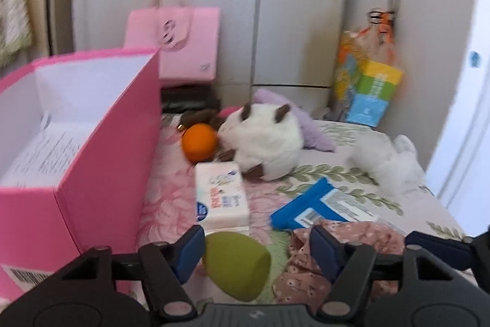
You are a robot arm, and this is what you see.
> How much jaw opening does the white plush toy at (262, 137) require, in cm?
8.3 cm
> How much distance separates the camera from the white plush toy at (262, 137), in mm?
248 mm
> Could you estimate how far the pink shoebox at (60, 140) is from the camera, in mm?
300 mm
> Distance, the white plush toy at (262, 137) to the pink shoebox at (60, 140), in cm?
28.0 cm
